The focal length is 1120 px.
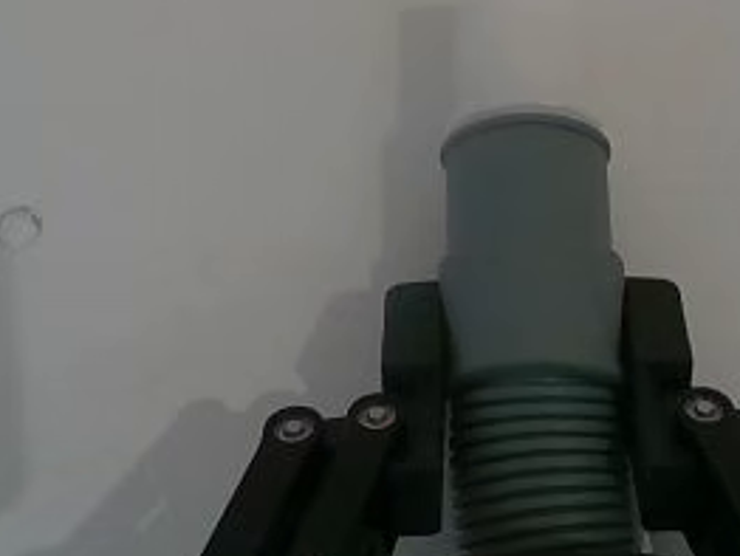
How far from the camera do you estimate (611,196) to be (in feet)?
0.573

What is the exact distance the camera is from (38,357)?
6.71 inches

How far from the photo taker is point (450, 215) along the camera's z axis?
0.559 feet

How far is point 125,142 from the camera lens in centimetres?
18.0

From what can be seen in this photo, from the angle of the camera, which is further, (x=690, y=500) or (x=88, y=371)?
(x=88, y=371)

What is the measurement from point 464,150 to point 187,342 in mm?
51

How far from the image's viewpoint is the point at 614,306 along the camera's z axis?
159 mm

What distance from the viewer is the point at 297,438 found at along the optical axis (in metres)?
0.150

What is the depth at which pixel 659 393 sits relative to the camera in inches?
5.88

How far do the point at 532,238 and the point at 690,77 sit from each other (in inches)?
1.80

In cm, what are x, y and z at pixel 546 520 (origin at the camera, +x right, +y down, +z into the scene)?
(2.3, 3.2, 14.7)

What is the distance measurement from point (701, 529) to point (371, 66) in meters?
0.090

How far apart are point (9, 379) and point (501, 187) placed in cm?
7.7

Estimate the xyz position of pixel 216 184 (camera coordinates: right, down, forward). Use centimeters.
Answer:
(-2.4, -1.5, 17.7)

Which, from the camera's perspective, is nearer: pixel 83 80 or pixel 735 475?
pixel 735 475

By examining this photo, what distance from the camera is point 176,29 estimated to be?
7.30 inches

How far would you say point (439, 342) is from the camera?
0.518 ft

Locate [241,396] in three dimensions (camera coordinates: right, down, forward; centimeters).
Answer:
(-1.8, 1.7, 16.8)

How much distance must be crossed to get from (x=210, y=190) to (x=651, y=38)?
7.7cm

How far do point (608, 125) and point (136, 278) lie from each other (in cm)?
7.8

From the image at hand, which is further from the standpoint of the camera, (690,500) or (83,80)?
(83,80)
